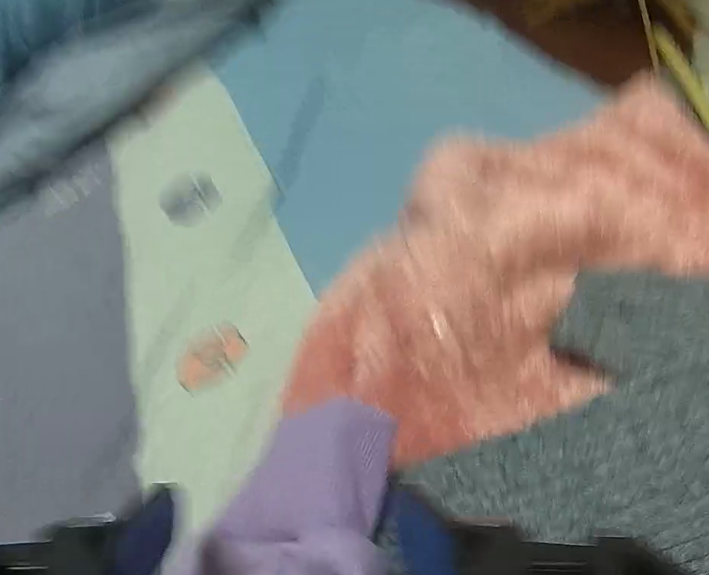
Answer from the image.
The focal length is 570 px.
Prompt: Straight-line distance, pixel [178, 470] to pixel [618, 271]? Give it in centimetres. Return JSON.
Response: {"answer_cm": 19.1}

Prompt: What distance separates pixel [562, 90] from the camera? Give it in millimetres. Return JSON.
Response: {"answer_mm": 384}

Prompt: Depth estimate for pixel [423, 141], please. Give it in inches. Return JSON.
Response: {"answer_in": 13.4}

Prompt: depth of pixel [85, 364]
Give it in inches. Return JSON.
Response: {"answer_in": 10.3}

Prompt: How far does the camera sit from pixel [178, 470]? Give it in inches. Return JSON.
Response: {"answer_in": 8.5}

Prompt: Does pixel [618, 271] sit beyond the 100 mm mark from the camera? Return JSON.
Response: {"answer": true}

